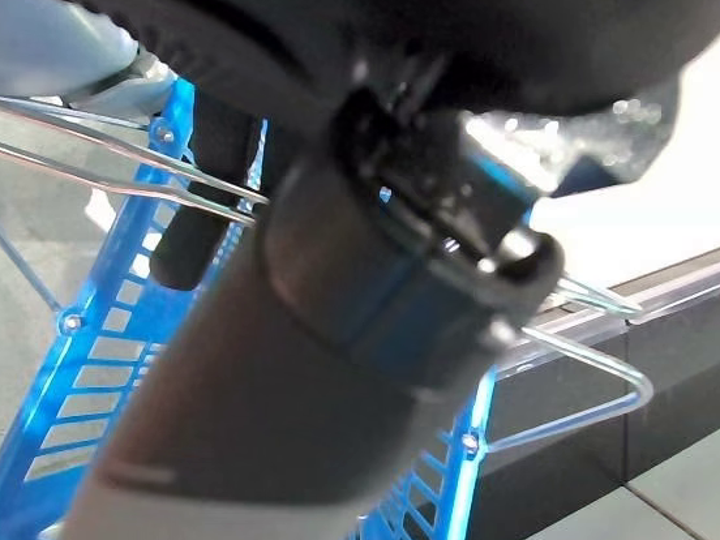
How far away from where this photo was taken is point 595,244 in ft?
2.263

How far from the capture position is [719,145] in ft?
2.485

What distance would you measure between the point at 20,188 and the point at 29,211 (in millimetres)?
25

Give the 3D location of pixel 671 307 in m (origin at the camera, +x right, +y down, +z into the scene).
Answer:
(0.479, 0.057, 0.585)

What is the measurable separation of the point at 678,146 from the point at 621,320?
402 mm

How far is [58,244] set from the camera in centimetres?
43.4

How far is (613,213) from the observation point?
0.692m

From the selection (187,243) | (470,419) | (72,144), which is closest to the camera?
(187,243)

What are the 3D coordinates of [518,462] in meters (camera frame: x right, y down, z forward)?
(0.226, 0.275, 0.546)

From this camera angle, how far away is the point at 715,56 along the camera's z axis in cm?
71.3

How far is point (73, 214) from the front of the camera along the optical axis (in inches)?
17.08

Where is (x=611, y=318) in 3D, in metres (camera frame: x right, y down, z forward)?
(0.379, 0.074, 0.577)

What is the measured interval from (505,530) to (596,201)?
1.808 feet

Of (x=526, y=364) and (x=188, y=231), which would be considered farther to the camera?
(x=526, y=364)

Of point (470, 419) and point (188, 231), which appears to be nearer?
point (188, 231)

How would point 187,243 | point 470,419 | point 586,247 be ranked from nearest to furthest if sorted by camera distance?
point 187,243
point 470,419
point 586,247

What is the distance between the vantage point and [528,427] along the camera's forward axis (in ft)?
1.784

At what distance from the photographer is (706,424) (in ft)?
2.170

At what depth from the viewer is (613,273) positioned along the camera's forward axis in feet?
2.344

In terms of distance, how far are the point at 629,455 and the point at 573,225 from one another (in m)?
0.389

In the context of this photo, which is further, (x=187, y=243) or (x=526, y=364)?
(x=526, y=364)

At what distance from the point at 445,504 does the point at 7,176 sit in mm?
508

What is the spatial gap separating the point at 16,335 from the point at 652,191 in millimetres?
989
